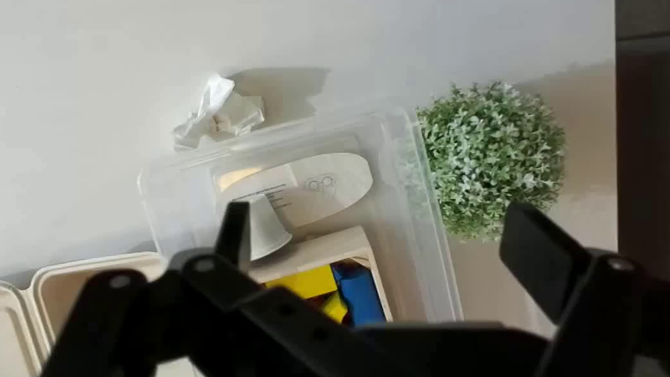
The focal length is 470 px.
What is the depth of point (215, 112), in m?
0.411
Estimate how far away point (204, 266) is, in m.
0.113
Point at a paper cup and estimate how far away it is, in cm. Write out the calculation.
Position in the image: (270, 234)
Opposite edges: (266, 197), (271, 251)
Size in pixels = √((271 - 266)² + (251 - 197)²) = 54 px
Actual size ≈ 4.8 cm
Depth = focal length × actual size / size in pixels = 470 × 4.8 / 54 = 41.8 cm
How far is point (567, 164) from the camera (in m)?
0.440
